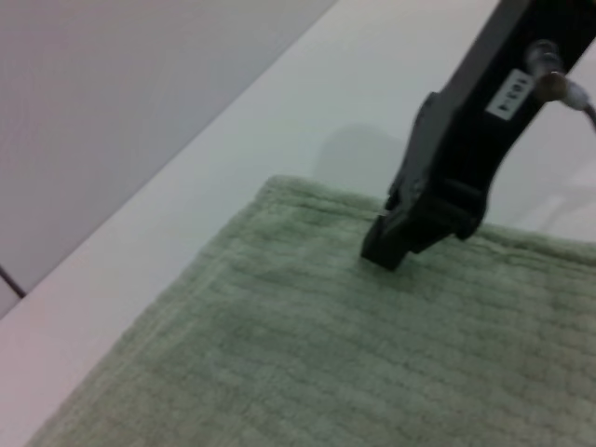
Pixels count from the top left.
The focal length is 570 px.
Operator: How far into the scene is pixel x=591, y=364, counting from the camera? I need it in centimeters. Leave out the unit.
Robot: 22.6
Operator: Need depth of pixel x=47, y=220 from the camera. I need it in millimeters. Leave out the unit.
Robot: 349
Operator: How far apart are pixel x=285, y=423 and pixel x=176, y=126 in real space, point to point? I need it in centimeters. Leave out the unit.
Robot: 24.7
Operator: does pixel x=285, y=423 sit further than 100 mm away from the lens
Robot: yes
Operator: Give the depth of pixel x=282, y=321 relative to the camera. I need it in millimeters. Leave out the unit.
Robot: 276
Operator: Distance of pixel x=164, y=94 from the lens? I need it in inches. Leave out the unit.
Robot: 15.5
